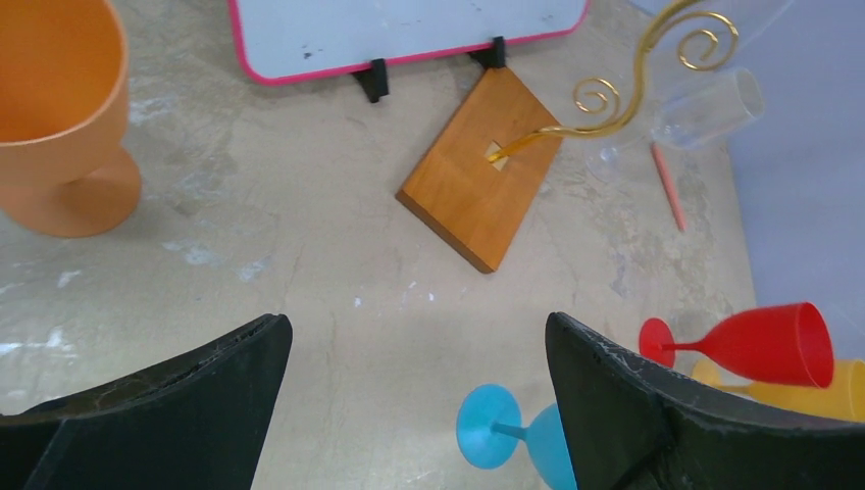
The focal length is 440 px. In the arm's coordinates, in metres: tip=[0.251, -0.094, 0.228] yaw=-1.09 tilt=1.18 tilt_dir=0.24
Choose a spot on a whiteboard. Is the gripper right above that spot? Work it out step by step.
Whiteboard: at (301, 40)
Where the gripper would land: (279, 351)
Offset right in the picture ≈ -0.020 m (measured in the arm's xy plane; from this camera angle, the point appears right of the landing spot)
Offset up in the picture ≈ 0.229 m
Picture right, in the arm's axes = (cos(yaw), sin(yaw)) = (cos(-1.09), sin(-1.09)) = (0.462, -0.887)
Picture up, in the arm's axes = (-sin(yaw), cos(yaw)) = (0.887, 0.462)
Move = offset right × picture right + offset up × picture up = -0.020 × (0.462, -0.887) + 0.229 × (0.887, 0.462) = (0.194, 0.124) m
Goal = tip + move = (0.251, -0.094) + (0.194, 0.124) = (0.445, 0.030) m
Length of the move = √(0.194² + 0.124²) = 0.230 m
Lined up (within 0.02 m)? 0.230 ≥ 0.02, so no
